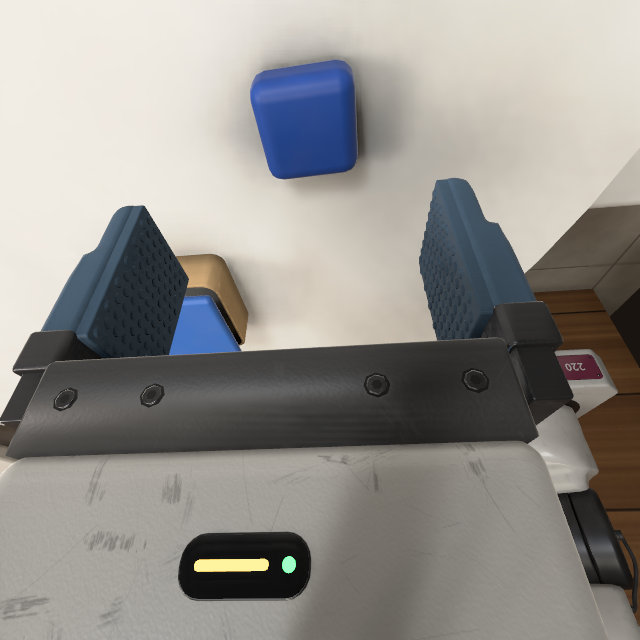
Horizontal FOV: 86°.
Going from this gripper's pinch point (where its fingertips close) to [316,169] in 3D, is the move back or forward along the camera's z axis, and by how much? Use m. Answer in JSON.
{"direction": "forward", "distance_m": 0.059}

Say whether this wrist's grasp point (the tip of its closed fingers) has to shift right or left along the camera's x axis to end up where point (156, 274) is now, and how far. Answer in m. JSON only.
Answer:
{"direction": "left", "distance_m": 0.047}

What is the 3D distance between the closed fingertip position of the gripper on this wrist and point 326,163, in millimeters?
77

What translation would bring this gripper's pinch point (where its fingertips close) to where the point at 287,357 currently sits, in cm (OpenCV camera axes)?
(0.3, 3.8, -5.8)

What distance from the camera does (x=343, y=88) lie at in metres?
0.155

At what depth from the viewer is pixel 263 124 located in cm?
16.7

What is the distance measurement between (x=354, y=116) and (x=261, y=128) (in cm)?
4.6

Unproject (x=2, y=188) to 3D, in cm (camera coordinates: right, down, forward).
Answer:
(-20.3, -8.4, 22.1)

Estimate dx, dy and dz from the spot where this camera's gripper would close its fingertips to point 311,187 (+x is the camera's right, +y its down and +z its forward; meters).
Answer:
(0.004, -0.054, 0.095)

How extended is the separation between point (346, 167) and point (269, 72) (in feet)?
0.184

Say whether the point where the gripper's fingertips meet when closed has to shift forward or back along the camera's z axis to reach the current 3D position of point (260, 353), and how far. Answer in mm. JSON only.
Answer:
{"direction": "back", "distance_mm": 57}

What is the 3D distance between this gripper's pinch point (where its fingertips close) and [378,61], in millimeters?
108

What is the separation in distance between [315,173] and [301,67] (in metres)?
0.047

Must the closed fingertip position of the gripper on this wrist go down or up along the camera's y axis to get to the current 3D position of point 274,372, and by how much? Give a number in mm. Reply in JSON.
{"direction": "down", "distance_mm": 41}

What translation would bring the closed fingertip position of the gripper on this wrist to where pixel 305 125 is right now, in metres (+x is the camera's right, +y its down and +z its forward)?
(0.002, -0.063, 0.039)

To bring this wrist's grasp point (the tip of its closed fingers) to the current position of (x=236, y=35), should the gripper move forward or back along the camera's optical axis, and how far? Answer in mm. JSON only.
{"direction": "forward", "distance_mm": 30}

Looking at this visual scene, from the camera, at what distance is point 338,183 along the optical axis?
22.0cm

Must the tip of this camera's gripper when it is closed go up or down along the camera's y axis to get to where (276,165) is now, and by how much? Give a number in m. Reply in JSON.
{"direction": "up", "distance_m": 0.052}

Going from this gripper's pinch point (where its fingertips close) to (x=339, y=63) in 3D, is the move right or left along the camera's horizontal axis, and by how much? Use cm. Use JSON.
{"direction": "right", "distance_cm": 1.8}

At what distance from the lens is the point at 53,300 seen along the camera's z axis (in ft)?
1.039
